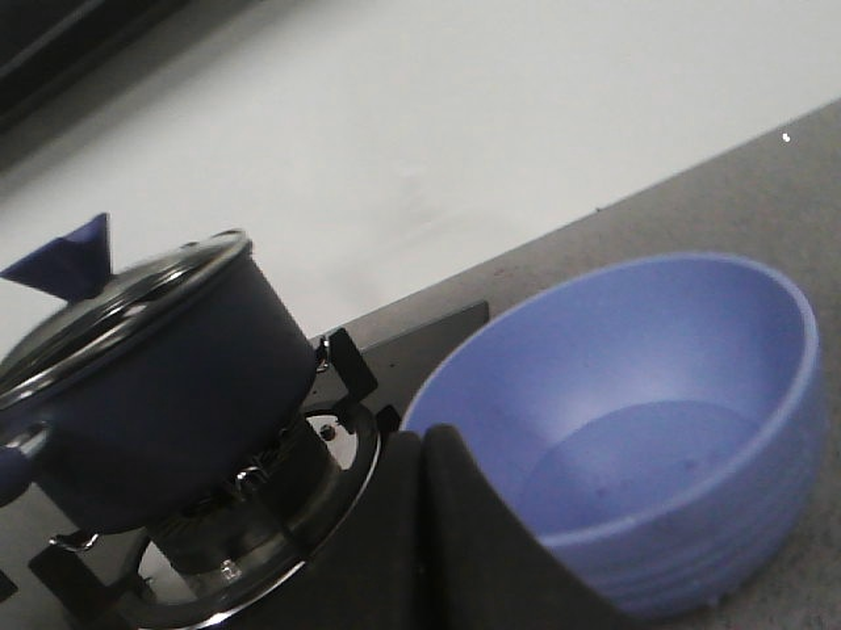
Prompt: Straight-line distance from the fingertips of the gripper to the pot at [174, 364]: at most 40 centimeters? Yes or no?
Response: yes

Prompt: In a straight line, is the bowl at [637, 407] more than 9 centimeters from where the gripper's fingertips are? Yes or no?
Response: yes

